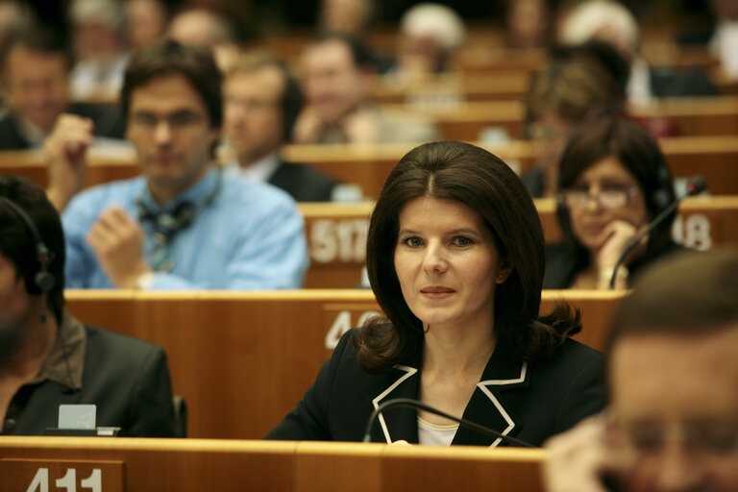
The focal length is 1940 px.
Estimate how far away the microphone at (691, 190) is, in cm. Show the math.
Edge pixels: (705, 179), (607, 285)
Actual span parallel to the image plane: about 40.3 cm
Apparent span = sqrt((705 - 607)^2 + (285 - 179)^2) = 144 px
Depth = focal length * actual span / apparent span = 1940 * 40.3 / 144 = 542.9 cm
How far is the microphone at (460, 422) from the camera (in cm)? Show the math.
Edge pixels: (363, 441), (536, 447)
Actual span parallel to the image plane: about 29.8 cm
Apparent span = sqrt((536 - 363)^2 + (447 - 441)^2) = 173 px
Depth = focal length * actual span / apparent span = 1940 * 29.8 / 173 = 334.2 cm
